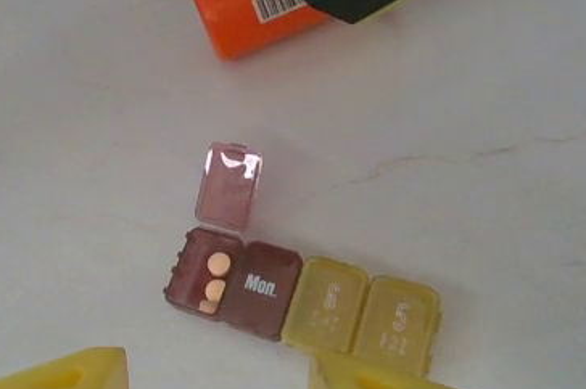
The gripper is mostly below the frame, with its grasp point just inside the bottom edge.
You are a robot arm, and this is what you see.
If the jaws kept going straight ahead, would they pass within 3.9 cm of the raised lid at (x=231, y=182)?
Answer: no
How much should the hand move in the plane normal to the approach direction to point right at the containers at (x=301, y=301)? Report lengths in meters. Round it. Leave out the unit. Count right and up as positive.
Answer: [0.04, -0.10]
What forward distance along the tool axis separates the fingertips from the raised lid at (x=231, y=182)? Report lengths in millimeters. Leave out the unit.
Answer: 188
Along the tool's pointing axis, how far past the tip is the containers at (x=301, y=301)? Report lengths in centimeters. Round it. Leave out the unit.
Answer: 14
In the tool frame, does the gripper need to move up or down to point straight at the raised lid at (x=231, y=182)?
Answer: down
